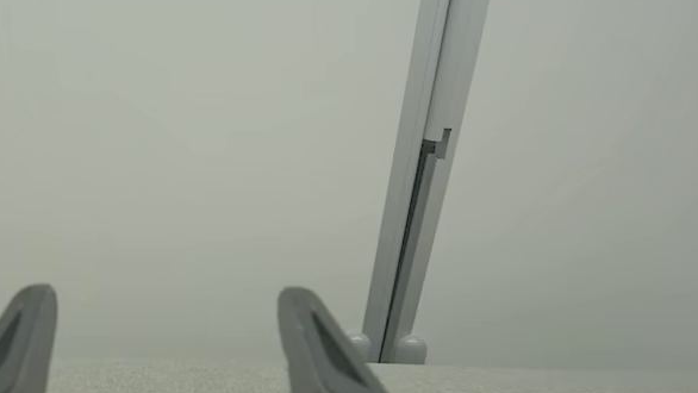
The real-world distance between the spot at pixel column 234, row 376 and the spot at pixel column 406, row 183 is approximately 15 in.
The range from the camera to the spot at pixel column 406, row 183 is 29 in.
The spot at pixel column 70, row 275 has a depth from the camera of 26 in.
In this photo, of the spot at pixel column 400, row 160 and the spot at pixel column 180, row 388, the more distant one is the spot at pixel column 400, row 160.
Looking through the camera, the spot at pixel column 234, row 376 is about 16 in away.
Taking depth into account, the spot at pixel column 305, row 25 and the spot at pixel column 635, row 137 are 16 in apart.
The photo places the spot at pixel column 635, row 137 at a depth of 31 in.
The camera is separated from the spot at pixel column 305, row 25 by 26 in.
